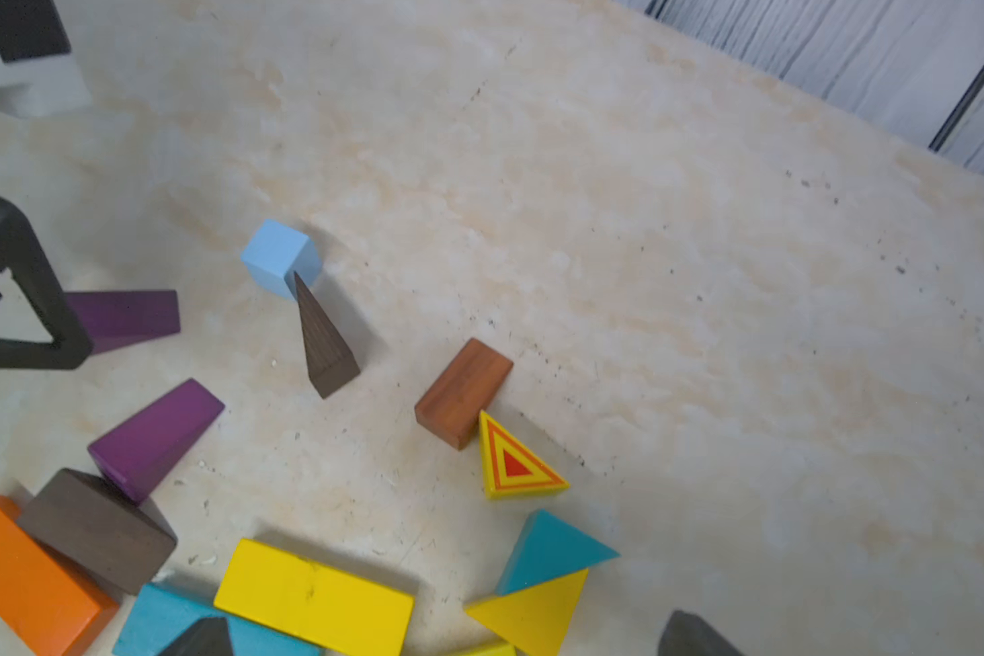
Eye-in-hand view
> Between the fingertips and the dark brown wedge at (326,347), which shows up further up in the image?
The dark brown wedge at (326,347).
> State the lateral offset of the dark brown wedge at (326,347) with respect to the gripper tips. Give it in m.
Left: 0.067 m.
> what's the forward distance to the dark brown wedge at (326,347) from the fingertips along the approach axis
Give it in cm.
15.3 cm.
